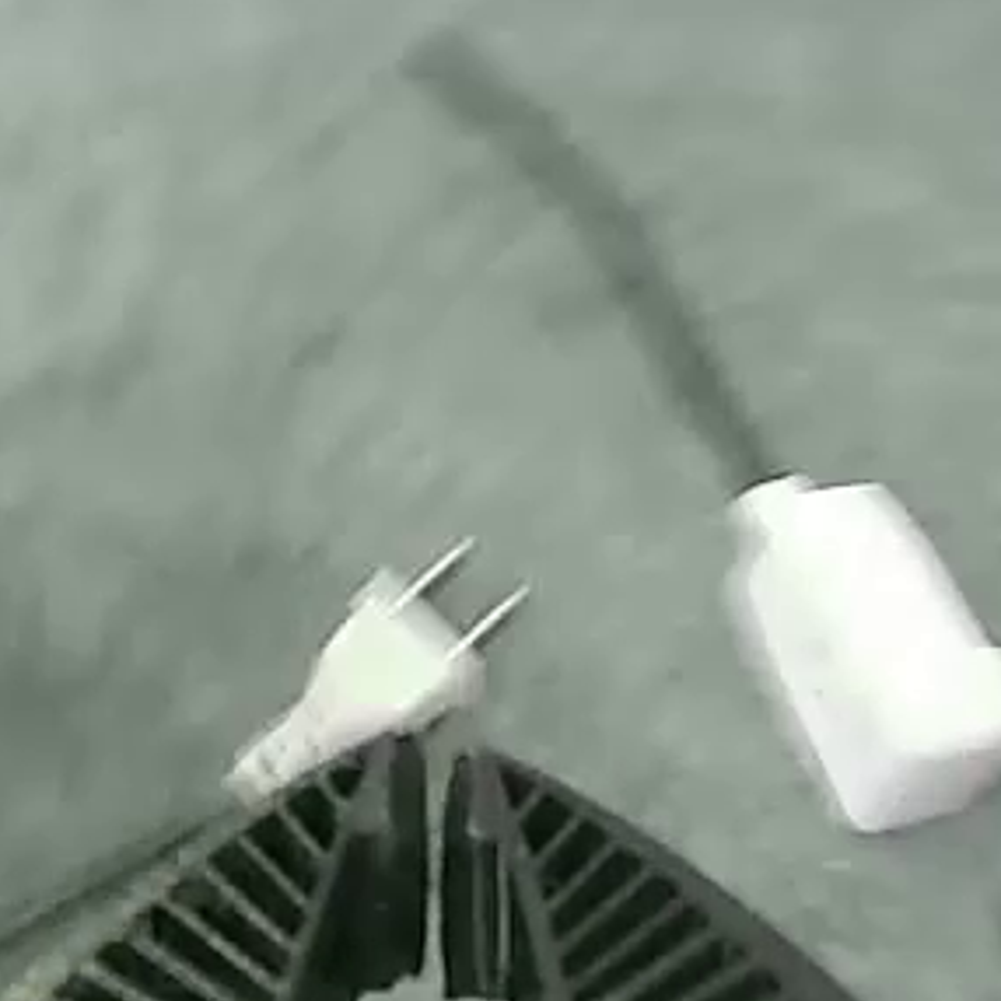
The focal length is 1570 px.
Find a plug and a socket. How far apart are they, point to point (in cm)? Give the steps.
Plug: pixel (386, 663), depth ≈ 24.6 cm
Socket: pixel (883, 656), depth ≈ 23.0 cm
Gap in the image plane ≈ 7.4 cm
Depth gap = 24.6 - 23.0 = 1.6 cm
Total distance = √(gap in the image plane² + depth gap²) = √(7.4² + 1.6²) = 7.6 cm
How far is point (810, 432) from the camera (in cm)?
28.4
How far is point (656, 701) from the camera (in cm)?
25.0
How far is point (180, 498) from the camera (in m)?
0.258
